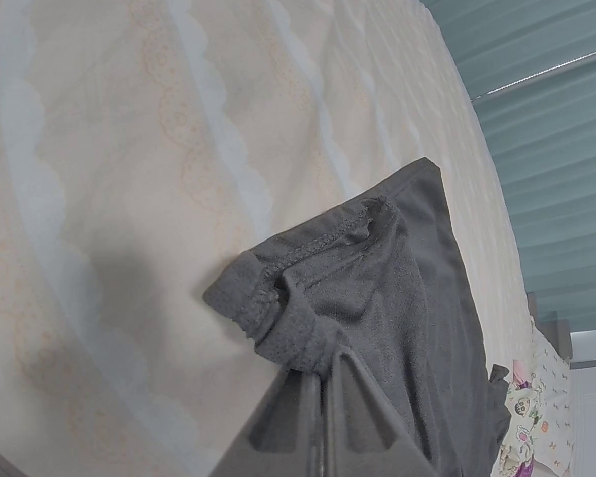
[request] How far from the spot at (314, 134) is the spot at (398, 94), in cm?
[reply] 18 cm
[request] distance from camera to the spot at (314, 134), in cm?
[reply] 15 cm
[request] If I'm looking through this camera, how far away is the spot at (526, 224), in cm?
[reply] 121 cm
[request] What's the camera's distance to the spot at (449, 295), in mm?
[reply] 251 mm
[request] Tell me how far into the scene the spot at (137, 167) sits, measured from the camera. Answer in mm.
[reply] 85 mm
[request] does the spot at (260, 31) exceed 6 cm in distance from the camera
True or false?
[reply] true
